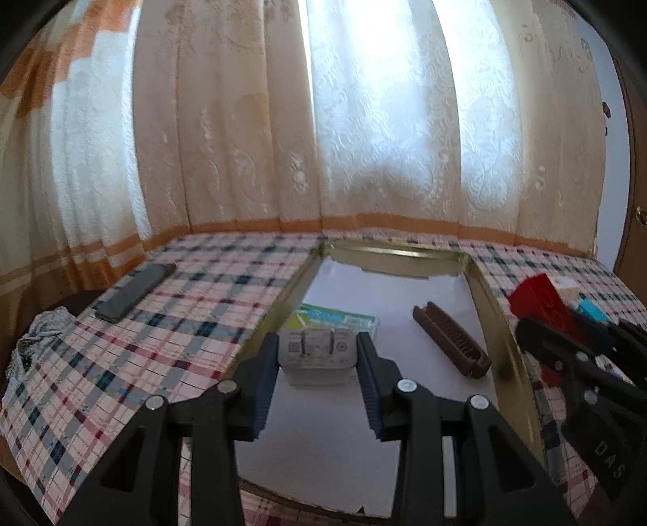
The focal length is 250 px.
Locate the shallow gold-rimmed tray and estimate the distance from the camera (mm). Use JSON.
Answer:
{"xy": [495, 320], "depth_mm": 183}

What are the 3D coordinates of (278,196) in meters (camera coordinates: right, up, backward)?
(-0.075, 0.160, -0.475)

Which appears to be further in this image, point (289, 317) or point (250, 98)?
point (250, 98)

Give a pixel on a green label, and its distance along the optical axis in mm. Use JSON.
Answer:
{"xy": [338, 320], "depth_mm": 211}

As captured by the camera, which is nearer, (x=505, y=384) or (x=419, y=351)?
(x=505, y=384)

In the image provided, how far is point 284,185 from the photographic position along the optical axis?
18.05 inches

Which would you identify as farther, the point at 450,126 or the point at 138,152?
the point at 138,152

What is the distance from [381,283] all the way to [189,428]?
0.278 metres

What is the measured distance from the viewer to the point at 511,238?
41.4 centimetres

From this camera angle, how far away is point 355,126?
1.262ft

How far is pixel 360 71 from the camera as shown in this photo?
1.087 feet

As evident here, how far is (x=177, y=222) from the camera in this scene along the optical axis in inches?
20.84

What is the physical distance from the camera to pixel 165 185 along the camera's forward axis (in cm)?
46.8

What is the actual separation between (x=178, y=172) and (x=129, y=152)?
0.494 ft

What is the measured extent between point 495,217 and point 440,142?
19.6 cm

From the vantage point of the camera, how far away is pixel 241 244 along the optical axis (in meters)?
0.466

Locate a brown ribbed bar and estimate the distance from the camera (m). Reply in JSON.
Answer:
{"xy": [451, 340], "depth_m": 0.192}

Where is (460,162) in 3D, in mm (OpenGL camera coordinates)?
(270, 214, -369)

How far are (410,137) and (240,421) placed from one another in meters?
0.473

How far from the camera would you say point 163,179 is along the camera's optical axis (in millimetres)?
459

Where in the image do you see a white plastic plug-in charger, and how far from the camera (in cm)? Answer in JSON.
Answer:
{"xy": [316, 354], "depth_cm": 10.7}
